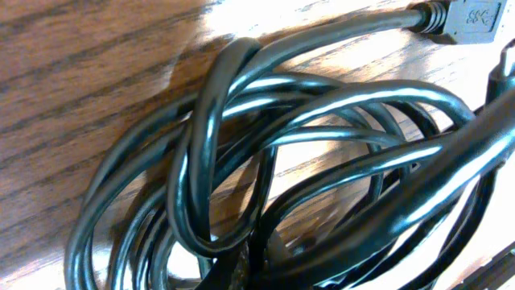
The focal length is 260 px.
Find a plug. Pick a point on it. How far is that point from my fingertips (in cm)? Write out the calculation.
Where the fingertips would meet: at (255, 238), depth ≈ 9.5 cm
Plug: at (460, 22), depth ≈ 8.1 cm
Ahead = object depth - fingertip depth = 8.1 - 9.5 = -1.4 cm
Right of the fingertips ≈ 6.5 cm
Down from the fingertips ≈ -7.2 cm
Straight-line distance = sqrt(ahead^2 + right^2 + down^2) = sqrt((-1.4)^2 + 6.5^2 + (-7.2)^2) = 9.8 cm
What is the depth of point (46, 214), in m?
0.061
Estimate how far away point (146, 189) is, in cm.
6.9
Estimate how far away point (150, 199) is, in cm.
6.7
